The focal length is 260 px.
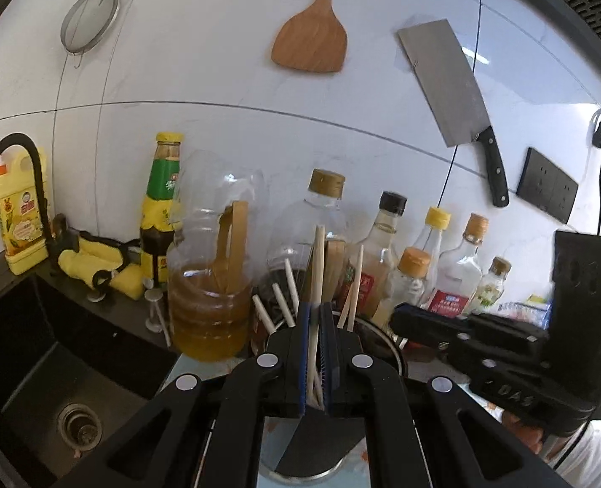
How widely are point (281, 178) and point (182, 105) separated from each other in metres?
0.19

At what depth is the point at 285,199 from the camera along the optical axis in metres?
0.36

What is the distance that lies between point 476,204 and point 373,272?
0.20 metres

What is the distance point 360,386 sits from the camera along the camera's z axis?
0.234 feet

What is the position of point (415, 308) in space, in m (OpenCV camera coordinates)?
(0.076, 0.043, 0.157)

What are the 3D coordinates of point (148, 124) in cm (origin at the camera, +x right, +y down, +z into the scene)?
(-24.5, -19.0, 32.9)

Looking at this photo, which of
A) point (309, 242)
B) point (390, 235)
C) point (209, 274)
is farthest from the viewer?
point (390, 235)

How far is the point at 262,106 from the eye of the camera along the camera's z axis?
1.017 feet

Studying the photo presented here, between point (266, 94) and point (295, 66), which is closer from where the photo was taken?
point (295, 66)

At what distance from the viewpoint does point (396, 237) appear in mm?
360

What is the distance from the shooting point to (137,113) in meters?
0.32

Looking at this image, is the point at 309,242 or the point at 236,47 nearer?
the point at 309,242

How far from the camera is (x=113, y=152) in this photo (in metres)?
0.35

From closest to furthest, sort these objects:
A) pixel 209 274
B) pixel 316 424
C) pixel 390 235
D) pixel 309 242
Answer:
1. pixel 316 424
2. pixel 309 242
3. pixel 209 274
4. pixel 390 235

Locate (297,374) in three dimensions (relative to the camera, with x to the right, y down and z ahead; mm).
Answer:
(-1, 41, 75)

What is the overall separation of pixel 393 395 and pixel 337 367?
2.1 cm

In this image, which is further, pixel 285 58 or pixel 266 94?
pixel 266 94

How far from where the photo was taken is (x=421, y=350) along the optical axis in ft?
1.20

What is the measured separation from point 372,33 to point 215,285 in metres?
0.38

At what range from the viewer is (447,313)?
329mm

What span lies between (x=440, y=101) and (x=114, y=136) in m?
0.52

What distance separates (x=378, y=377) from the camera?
0.229ft

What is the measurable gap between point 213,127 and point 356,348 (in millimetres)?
344
